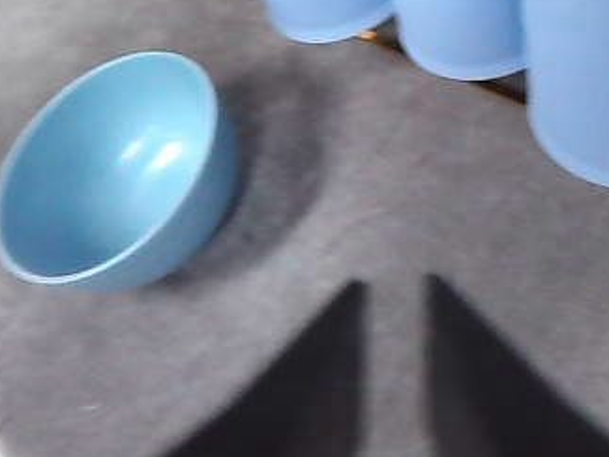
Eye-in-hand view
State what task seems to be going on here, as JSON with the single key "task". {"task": "approaching a bowl, probably to pick it up"}
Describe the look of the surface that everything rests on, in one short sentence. The surface is grey with a faintly mottled texture.
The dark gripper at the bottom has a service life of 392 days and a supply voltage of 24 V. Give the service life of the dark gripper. 392 days
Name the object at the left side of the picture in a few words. A light blue bowl
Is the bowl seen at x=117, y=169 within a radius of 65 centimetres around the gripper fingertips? Yes
